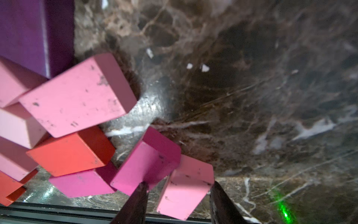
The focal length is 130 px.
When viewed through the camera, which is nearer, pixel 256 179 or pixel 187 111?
pixel 187 111

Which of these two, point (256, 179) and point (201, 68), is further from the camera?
point (256, 179)

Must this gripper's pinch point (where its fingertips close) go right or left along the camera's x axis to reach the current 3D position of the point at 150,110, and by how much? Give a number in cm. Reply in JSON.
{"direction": "left", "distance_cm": 1.8}

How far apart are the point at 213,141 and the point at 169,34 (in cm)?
6.5

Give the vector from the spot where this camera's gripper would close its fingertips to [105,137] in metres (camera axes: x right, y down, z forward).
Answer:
(-0.056, -0.034, 0.002)

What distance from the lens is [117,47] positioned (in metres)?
0.066

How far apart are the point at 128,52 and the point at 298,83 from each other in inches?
3.47

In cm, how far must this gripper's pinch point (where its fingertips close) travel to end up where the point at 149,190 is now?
2.3

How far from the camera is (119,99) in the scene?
0.210 ft

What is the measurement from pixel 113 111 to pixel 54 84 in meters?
0.032

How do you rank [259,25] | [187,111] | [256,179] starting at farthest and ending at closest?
[256,179] > [187,111] > [259,25]

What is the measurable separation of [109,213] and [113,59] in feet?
0.609

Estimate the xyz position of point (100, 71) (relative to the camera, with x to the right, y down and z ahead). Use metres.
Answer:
(-0.035, -0.019, 0.058)

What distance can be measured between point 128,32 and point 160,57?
1.9cm

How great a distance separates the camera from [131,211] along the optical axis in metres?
0.066

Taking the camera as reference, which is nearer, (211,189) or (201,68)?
(201,68)

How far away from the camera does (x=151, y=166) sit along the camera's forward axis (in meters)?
0.085

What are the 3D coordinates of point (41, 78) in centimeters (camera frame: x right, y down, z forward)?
(-8.4, -2.1, 7.7)

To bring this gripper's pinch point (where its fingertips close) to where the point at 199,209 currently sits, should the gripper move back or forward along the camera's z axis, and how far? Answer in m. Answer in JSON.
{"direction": "forward", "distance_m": 0.037}

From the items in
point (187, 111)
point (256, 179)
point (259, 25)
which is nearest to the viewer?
point (259, 25)

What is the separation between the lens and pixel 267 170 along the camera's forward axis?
0.306 ft

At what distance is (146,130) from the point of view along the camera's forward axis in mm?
83

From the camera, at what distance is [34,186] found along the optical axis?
0.512 ft

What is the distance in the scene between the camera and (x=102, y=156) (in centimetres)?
9.1

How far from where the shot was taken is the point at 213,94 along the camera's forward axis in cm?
7.1

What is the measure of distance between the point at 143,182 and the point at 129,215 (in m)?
0.028

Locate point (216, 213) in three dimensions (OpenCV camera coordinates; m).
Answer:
(0.025, 0.056, 0.078)
